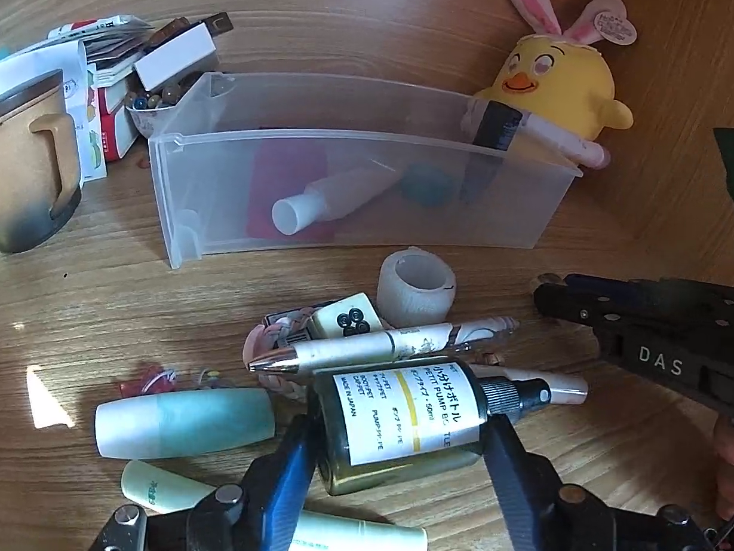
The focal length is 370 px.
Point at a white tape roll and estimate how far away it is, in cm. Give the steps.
Pixel: (420, 303)
Opposite edges: (378, 283), (454, 294)
Span in pixels = sqrt((454 - 378)^2 + (294 - 283)^2) = 77 px
True span ≈ 3.7 cm
Distance = focal length * true span / span in pixels = 370 * 3.7 / 77 = 17.8 cm
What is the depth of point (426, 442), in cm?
10.0
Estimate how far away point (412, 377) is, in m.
0.107
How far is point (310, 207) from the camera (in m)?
0.186
